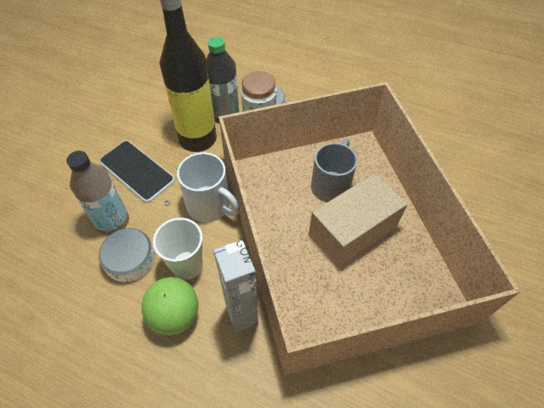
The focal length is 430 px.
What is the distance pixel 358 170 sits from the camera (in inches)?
31.97

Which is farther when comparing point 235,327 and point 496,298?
point 235,327

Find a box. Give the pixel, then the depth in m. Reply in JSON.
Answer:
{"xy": [356, 219], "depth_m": 0.668}

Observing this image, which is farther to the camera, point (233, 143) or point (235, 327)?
point (233, 143)

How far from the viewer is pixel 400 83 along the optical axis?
0.95 meters

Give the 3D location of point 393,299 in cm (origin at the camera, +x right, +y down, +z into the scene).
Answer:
(18.4, 14.5, 67.5)

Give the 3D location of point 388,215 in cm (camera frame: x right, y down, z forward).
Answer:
(17.5, 1.7, 67.3)

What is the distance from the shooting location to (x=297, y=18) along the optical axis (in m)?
1.08

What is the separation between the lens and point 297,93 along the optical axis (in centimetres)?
92.9

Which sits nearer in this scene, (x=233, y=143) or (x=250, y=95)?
(x=250, y=95)

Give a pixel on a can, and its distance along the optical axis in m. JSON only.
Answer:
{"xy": [127, 254], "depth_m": 0.676}

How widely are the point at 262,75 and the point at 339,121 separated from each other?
172 millimetres

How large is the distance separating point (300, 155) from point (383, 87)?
18.9 centimetres

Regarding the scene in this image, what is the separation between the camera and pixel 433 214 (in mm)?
713

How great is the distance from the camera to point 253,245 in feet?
2.06

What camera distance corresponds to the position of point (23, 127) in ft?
2.86

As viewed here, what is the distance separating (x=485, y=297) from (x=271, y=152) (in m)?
0.44

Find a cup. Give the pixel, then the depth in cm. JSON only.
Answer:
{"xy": [180, 246], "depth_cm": 69.7}

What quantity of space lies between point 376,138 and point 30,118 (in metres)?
0.71

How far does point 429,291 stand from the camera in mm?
683

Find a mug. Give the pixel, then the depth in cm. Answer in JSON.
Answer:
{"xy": [333, 163], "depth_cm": 78.5}
